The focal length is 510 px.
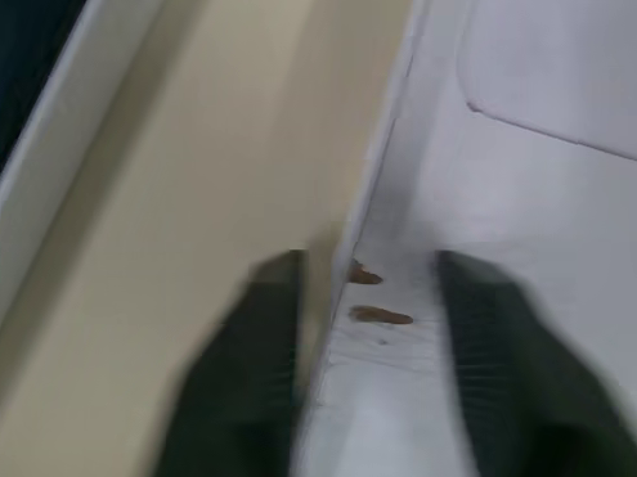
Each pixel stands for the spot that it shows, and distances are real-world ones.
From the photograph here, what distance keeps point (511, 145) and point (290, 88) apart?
5.2 cm

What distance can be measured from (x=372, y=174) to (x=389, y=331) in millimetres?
32

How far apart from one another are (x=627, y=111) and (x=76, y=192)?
0.119m

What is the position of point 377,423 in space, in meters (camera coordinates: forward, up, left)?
(0.097, -0.035, -0.011)

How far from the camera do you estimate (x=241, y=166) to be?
12.0 centimetres

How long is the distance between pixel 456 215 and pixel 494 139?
1.9 cm

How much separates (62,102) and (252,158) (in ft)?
0.136

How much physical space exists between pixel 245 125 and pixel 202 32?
0.075ft

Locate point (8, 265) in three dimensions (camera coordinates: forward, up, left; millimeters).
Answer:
(101, -5, 62)

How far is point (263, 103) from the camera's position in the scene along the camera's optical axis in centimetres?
12.0

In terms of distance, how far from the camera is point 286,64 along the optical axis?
12.0 centimetres

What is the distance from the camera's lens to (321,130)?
11.1 centimetres

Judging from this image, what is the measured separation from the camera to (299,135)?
115 mm

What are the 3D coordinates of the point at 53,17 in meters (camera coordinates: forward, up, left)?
(0.097, 0.043, 0.051)

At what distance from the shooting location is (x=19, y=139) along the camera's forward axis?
99mm

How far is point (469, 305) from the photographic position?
0.271 ft

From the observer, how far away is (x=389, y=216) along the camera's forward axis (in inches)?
4.07

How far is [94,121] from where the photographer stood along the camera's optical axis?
10.9cm
